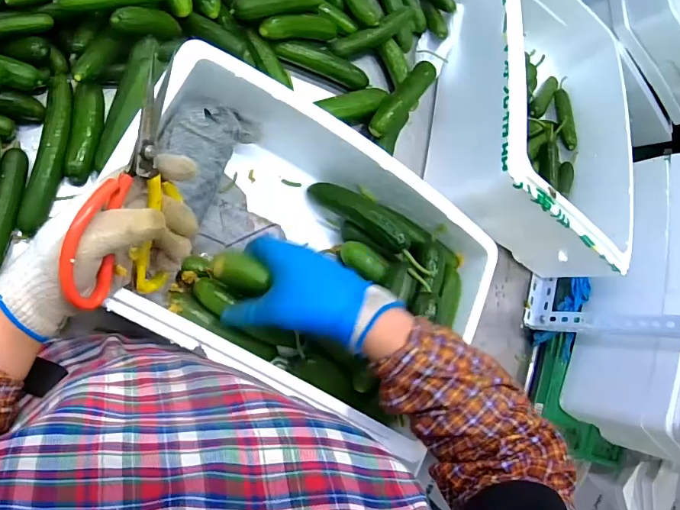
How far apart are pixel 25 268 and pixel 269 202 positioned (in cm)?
30.9

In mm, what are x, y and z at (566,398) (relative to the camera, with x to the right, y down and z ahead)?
(401, 212, 704)

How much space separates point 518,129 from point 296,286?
1.080ft

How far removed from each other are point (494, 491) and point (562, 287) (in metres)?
0.529

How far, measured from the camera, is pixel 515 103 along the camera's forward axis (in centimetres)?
52.6

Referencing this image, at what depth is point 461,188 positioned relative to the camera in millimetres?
603

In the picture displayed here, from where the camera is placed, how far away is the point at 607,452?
0.828 m

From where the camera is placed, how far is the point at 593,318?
66.9cm

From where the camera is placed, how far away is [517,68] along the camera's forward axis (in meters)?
0.539

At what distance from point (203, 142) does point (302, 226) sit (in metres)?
0.162

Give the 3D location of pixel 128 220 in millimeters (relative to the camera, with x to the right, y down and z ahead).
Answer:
(-137, -25, 285)

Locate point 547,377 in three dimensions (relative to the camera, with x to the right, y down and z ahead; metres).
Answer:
(0.363, 0.183, 0.721)

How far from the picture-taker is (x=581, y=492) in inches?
46.96

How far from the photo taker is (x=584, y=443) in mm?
780

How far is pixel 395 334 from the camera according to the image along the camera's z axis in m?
0.376

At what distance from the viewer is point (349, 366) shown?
0.489 m
